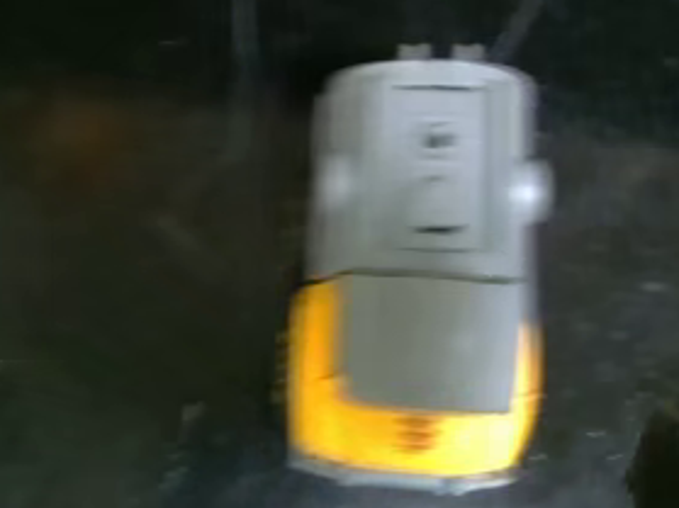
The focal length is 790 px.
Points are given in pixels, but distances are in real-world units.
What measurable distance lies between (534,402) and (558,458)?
0.016 meters

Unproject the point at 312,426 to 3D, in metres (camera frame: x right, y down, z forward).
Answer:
(-0.007, 0.042, 0.196)

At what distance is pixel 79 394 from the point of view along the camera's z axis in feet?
0.761

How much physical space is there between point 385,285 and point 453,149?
0.110 feet

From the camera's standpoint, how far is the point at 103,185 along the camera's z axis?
245mm

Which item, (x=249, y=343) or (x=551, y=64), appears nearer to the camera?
(x=249, y=343)

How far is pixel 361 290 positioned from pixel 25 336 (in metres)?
0.119

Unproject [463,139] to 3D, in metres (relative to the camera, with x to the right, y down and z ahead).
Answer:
(0.026, -0.025, 0.177)

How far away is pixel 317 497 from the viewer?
0.231m

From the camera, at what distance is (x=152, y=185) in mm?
246

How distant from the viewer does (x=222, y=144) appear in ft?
0.821

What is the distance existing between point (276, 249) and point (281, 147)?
0.033 m

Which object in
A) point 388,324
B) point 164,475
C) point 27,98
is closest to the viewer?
point 388,324

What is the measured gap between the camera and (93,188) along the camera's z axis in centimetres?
24.5

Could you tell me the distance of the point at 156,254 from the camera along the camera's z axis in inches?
9.52

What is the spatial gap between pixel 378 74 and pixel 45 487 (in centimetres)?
15.2

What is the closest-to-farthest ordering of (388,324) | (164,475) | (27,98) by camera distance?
(388,324) < (164,475) < (27,98)

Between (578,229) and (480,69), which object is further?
(578,229)

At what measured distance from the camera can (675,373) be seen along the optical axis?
9.62 inches

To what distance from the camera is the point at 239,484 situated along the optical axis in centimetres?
23.0

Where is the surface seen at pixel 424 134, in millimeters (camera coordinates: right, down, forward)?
(18, -26, 177)

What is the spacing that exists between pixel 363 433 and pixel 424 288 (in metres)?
0.041

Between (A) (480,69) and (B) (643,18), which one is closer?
(A) (480,69)
